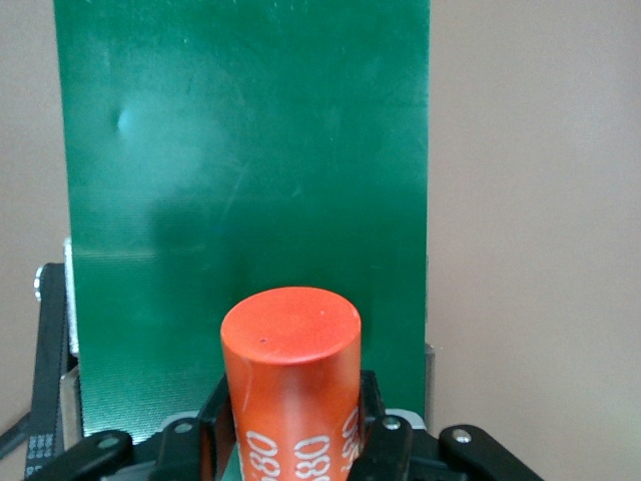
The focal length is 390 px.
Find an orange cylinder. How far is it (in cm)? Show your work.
Pixel: (290, 338)
Endpoints: (228, 383), (359, 383)
Size in the image = 359 − 228 = 131 px
Actual size ≈ 4.1 cm
Depth = focal length × actual size ÷ size in the image = 390 × 4.1 ÷ 131 = 12.2 cm
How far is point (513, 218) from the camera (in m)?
0.265
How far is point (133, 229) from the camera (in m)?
0.153
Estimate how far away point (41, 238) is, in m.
0.209
